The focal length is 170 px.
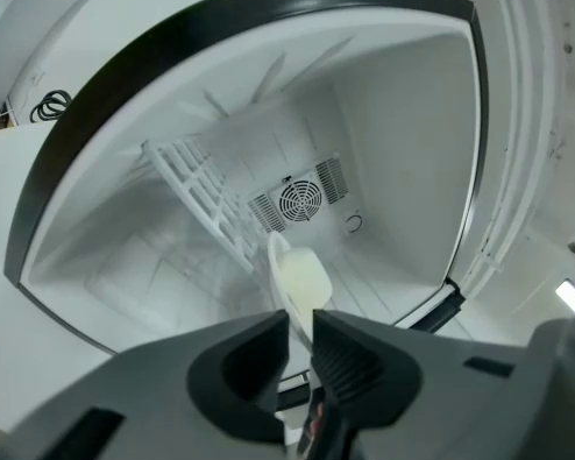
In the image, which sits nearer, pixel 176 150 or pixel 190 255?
pixel 176 150

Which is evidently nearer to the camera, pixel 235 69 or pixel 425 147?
pixel 235 69

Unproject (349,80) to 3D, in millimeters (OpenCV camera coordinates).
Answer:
(81, -205, 186)

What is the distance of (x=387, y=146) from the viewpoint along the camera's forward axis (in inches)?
8.25

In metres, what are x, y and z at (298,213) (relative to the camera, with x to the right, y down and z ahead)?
(0.020, -0.031, 0.326)

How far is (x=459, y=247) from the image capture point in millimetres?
182

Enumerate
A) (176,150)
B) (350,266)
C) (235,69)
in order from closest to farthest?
(235,69) < (176,150) < (350,266)

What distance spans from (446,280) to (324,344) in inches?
12.04

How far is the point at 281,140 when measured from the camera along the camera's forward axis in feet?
0.836

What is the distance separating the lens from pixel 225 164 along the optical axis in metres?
0.253

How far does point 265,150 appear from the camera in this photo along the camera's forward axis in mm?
258

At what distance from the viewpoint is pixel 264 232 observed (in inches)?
13.15

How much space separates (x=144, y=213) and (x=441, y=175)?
0.420m

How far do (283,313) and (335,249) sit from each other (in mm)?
327

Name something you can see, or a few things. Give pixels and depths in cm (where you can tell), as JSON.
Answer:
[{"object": "plate", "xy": [298, 275]}, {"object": "round fan vent", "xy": [300, 202], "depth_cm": 31.1}, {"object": "white wire shelf", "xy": [205, 202]}]

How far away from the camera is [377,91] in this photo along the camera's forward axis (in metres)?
0.162

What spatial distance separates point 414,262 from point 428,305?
85 millimetres

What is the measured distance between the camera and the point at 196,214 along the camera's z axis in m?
0.113
